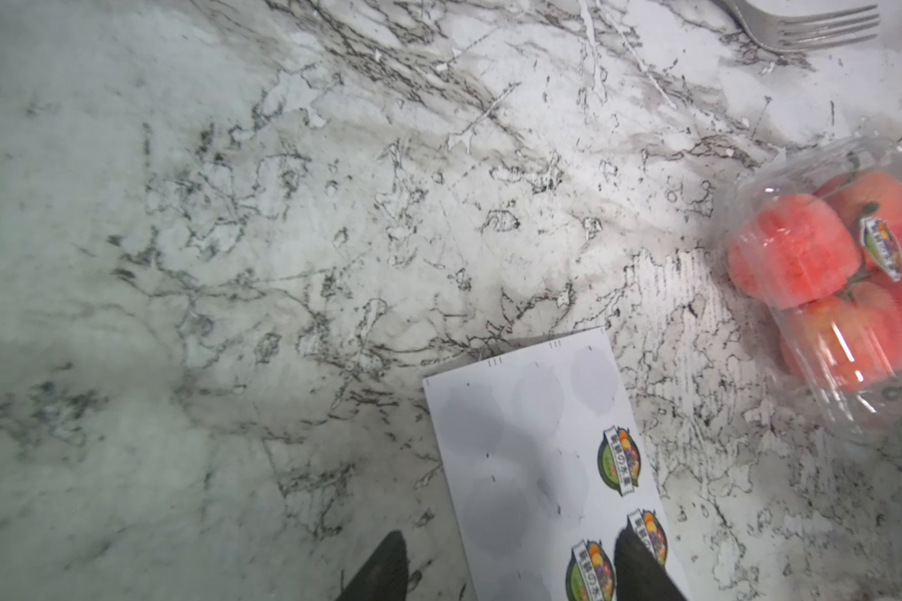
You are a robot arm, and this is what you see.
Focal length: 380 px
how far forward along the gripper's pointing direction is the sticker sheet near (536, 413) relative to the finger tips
4.4 centimetres
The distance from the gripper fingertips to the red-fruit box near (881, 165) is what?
20.3 centimetres
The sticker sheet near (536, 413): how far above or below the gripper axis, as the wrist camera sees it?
up by 0.6 centimetres
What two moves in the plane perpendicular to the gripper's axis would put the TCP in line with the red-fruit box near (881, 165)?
right by 15.6 centimetres, then up by 7.7 centimetres
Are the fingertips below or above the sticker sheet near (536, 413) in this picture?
below
